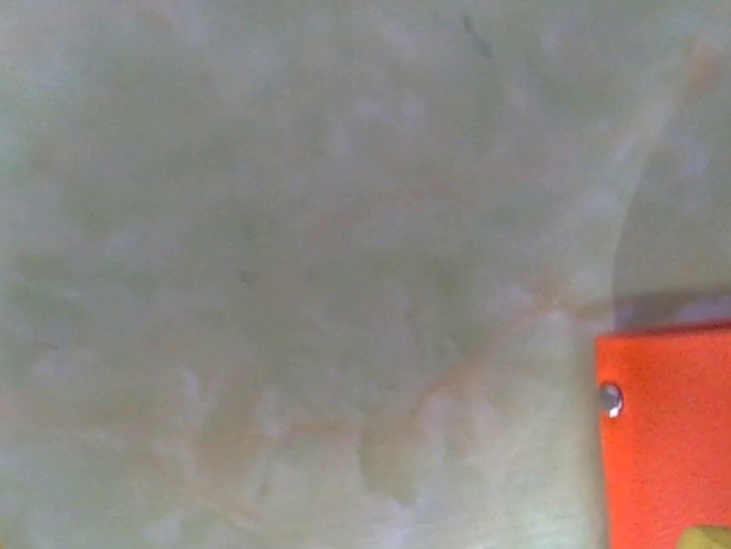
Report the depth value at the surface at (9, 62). ~161 millimeters.
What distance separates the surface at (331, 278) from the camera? ~161 millimeters.
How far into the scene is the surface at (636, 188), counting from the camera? ~163 millimeters.
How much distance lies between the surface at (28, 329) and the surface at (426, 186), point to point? ~103 millimeters.
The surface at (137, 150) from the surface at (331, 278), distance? ~56 millimeters.
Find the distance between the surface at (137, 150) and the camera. ~161 millimeters.
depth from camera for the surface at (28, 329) ~159 millimeters.
